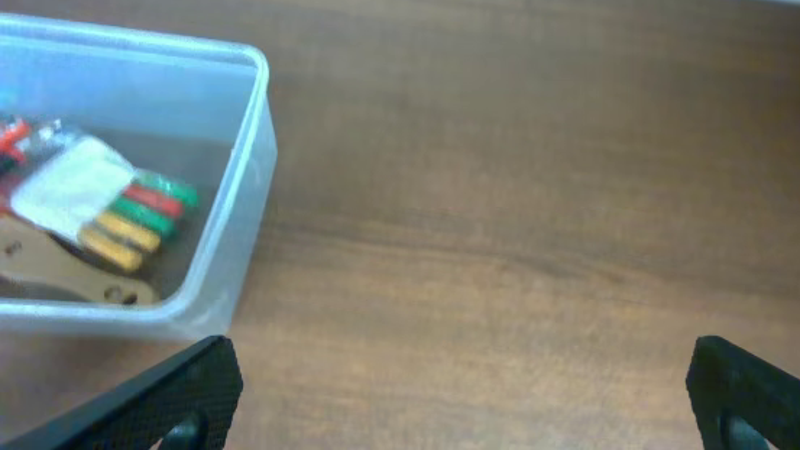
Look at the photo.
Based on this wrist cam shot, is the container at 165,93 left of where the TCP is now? Yes
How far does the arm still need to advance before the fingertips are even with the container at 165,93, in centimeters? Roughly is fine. Looks like 27 cm.
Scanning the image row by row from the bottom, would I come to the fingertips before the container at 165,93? Yes.
